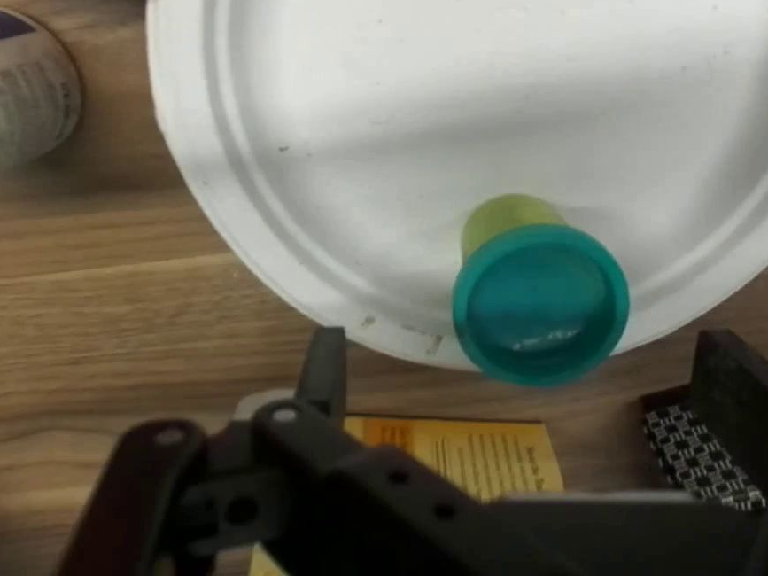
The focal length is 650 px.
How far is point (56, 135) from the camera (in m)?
0.202
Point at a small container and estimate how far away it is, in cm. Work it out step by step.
Pixel: (539, 299)
Opposite edges: (457, 279), (628, 306)
Size in pixels = √((628 − 457)² + (306 − 279)²) = 173 px
Actual size ≈ 4.9 cm
Distance = focal length × actual size ÷ size in pixels = 650 × 4.9 ÷ 173 = 18.4 cm
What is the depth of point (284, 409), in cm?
11.5
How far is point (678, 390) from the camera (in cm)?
26.5
